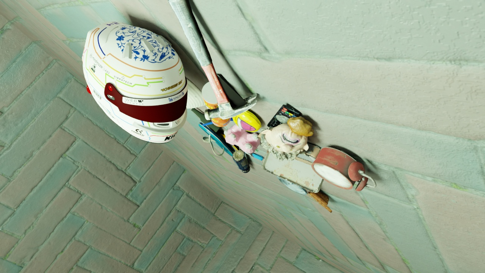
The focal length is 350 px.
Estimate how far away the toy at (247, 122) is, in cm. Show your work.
Opposite edges: (239, 114), (257, 131)
Physical size across the line of sight ~ 7.0 cm
Size in pixels = sqrt((257 - 239)**2 + (131 - 114)**2) = 25 px
Depth = focal length * physical size / size in pixels = 350 * 7.0 / 25 = 98.0 cm
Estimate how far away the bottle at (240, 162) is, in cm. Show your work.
Opposite edges: (235, 150), (248, 171)
Physical size across the line of sight ~ 10.3 cm
Size in pixels = sqrt((248 - 235)**2 + (171 - 150)**2) = 25 px
Depth = focal length * physical size / size in pixels = 350 * 10.3 / 25 = 144.2 cm
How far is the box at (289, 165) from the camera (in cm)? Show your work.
Opposite edges: (262, 147), (319, 147)
Physical size across the line of sight ~ 16.2 cm
Size in pixels = 319 - 262 = 57 px
Depth = focal length * physical size / size in pixels = 350 * 16.2 / 57 = 99.5 cm
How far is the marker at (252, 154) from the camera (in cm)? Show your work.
Opposite edges: (243, 151), (263, 159)
Physical size across the line of sight ~ 8.2 cm
Size in pixels = sqrt((263 - 243)**2 + (159 - 151)**2) = 22 px
Depth = focal length * physical size / size in pixels = 350 * 8.2 / 22 = 130.5 cm
